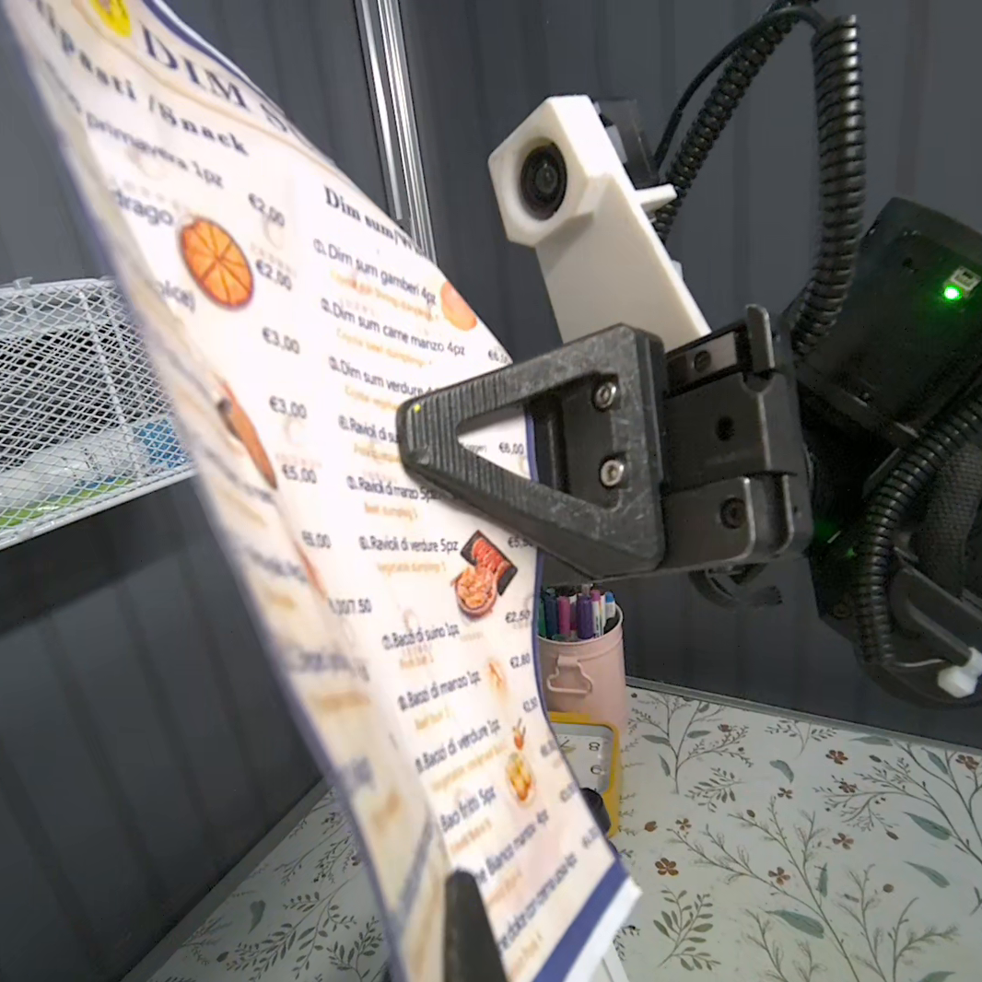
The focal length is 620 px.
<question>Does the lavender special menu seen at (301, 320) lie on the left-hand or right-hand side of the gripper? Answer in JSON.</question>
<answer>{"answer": "left"}</answer>
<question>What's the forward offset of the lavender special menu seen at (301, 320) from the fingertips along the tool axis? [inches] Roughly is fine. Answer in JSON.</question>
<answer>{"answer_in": 3}</answer>
